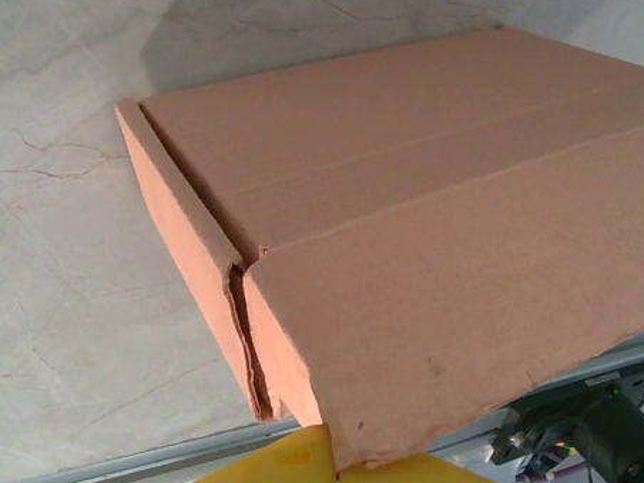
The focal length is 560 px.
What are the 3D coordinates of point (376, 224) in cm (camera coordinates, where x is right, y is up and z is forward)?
(1.0, 0.3, 10.6)

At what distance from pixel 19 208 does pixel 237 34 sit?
89 millimetres

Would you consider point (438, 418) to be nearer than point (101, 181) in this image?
Yes

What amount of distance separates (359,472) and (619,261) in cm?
6.6

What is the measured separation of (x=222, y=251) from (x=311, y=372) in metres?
0.032

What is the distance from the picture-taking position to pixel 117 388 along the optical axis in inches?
9.41

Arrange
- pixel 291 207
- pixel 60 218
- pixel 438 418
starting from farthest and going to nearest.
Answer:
pixel 60 218
pixel 291 207
pixel 438 418

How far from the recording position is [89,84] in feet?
0.551

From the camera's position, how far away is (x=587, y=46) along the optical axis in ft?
0.821

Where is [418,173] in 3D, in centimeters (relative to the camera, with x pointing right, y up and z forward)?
(2.1, 1.5, 12.1)

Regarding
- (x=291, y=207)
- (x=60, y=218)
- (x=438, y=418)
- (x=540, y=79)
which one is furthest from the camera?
(x=60, y=218)

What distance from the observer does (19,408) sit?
222 mm

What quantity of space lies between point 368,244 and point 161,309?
14.6 centimetres

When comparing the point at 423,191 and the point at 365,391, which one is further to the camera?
the point at 423,191

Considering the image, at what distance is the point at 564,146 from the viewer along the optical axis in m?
0.126

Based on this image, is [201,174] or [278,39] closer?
[201,174]

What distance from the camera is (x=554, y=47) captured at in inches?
7.60

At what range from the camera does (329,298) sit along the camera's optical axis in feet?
0.311

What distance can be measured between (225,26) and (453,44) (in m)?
0.084

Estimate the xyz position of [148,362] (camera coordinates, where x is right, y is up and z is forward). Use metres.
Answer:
(-0.074, -0.052, 0.239)

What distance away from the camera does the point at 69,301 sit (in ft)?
0.675

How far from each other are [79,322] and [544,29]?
22.2cm

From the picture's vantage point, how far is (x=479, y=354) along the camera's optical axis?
0.090m
